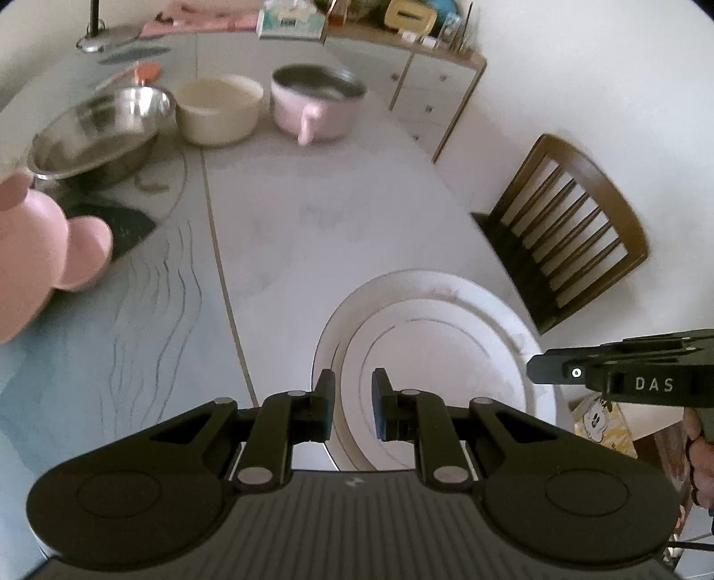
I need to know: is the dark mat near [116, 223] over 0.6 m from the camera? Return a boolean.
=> false
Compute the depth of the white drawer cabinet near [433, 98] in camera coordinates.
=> 0.996 m
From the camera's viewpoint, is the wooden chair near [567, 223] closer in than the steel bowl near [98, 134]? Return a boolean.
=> false
